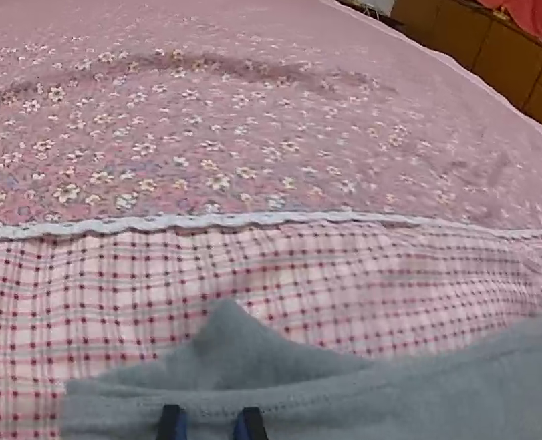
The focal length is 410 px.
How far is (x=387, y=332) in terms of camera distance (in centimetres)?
15.5

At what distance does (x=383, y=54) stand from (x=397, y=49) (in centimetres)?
19.3

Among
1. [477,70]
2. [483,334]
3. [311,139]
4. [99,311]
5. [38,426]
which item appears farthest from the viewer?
[477,70]

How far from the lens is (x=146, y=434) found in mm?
98

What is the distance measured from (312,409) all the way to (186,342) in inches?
1.85

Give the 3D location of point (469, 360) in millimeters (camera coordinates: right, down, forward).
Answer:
(93, 58, 163)

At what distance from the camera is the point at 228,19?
0.531 metres

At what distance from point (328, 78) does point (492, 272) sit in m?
0.218

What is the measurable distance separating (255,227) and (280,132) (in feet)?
0.305

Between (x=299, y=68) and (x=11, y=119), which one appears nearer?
(x=11, y=119)

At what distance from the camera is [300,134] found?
251mm

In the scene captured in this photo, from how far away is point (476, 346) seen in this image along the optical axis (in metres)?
0.172

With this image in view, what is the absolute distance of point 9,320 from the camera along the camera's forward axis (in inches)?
4.33

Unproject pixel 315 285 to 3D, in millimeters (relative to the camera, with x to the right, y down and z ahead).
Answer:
(17, 25, 157)

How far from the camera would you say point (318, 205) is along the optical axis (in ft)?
0.653

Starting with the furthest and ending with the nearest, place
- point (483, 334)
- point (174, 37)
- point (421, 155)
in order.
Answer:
point (174, 37), point (421, 155), point (483, 334)

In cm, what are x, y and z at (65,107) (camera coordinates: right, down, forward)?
(-11.6, -7.2, 21.4)

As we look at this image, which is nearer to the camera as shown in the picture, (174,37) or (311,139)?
(311,139)

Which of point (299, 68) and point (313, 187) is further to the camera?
point (299, 68)

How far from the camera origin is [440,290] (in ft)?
0.594

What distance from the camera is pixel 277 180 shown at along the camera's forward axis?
205mm

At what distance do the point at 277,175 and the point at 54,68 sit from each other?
17.9cm

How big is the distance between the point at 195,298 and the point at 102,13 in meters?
0.475
